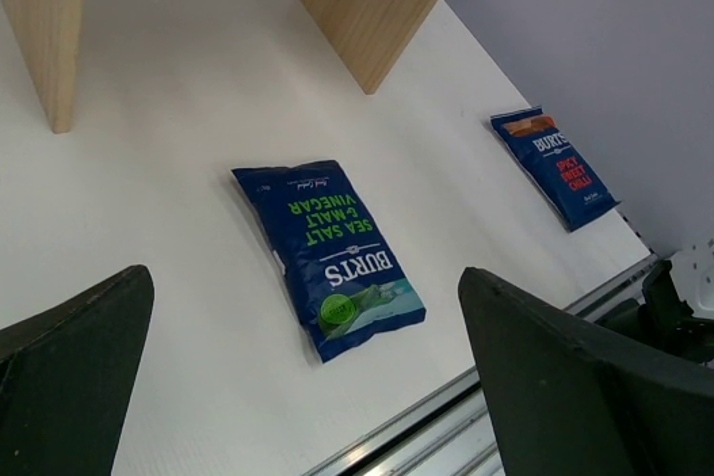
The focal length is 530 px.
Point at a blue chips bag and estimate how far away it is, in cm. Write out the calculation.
Position in the image: (351, 293)
Edges: (296, 167), (371, 337)
Size in the image = √((371 − 296)² + (337 − 167)²) = 186 px
True size ≈ 18.1 cm
Distance from the camera = focal length × true size ÷ size in the image = 530 × 18.1 ÷ 186 = 51.6 cm
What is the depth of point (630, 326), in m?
0.565
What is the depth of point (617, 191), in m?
0.864
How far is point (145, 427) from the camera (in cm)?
37.1
